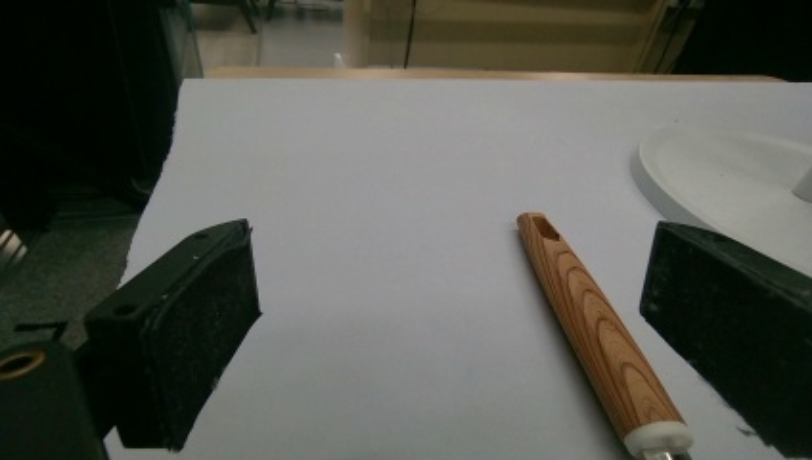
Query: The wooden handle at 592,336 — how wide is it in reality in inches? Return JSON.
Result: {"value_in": 0.8}
